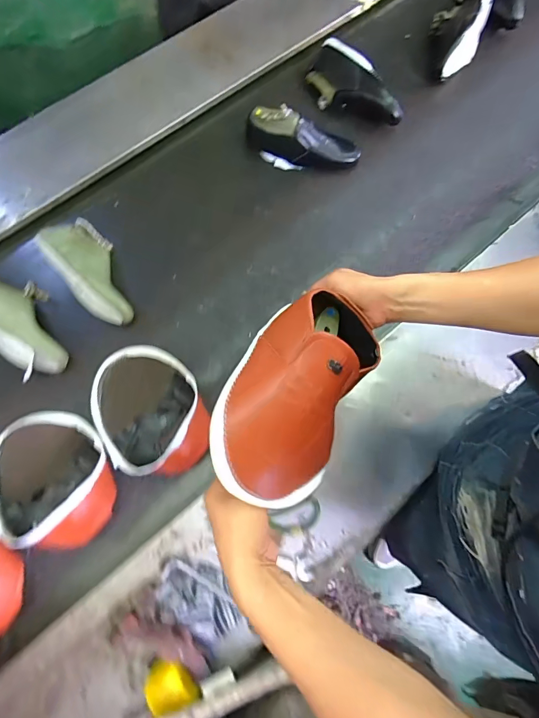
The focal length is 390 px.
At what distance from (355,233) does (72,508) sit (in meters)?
0.740

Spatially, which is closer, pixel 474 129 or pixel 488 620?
pixel 488 620

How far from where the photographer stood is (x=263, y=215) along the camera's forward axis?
84.4 cm

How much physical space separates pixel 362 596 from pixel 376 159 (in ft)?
4.023

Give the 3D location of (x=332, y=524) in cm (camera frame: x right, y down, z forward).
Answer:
(10.8, 28.0, 69.3)

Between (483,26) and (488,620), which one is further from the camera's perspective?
(483,26)

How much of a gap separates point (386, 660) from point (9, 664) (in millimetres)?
594

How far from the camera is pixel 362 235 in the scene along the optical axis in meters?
0.830

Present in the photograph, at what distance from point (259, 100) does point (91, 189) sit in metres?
0.445

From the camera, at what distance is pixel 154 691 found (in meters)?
0.587

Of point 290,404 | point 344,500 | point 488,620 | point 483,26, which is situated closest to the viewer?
point 290,404

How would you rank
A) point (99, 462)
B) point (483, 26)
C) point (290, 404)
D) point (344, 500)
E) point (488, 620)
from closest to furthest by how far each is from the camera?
point (290, 404) < point (488, 620) < point (99, 462) < point (344, 500) < point (483, 26)

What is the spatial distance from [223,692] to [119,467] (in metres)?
0.352

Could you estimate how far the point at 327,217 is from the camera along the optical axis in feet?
2.772

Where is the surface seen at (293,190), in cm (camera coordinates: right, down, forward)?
(5.4, -38.9, 85.8)

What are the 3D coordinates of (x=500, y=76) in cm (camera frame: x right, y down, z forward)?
(56.8, -69.9, 90.7)

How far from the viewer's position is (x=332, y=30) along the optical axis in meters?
0.891

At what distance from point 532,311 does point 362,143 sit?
0.602 metres

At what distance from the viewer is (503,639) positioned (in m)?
0.505

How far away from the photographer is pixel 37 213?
2.524 ft

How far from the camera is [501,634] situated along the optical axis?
508 mm

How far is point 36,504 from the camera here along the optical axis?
68.7 centimetres

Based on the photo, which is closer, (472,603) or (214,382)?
(472,603)
